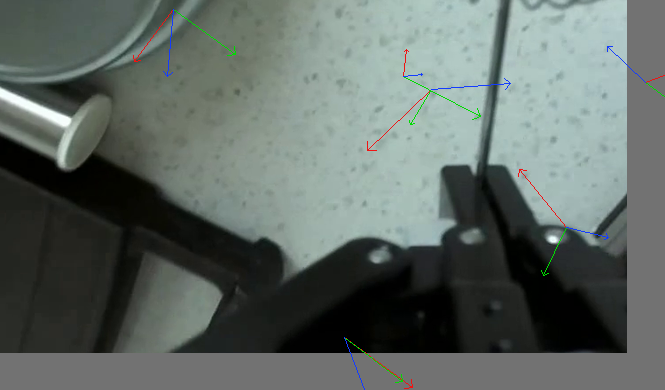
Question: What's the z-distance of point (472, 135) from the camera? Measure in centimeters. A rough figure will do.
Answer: roughly 24 cm

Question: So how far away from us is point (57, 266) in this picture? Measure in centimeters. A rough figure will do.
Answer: roughly 31 cm

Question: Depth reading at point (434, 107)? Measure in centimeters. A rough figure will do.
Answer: roughly 24 cm

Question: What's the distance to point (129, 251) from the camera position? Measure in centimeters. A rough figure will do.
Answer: roughly 28 cm

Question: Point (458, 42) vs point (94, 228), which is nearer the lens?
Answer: point (458, 42)

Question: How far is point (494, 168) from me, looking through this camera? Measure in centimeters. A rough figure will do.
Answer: roughly 16 cm

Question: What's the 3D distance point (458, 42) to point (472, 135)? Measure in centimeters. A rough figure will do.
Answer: roughly 4 cm

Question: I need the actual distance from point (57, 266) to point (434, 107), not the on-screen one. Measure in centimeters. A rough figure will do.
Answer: roughly 19 cm

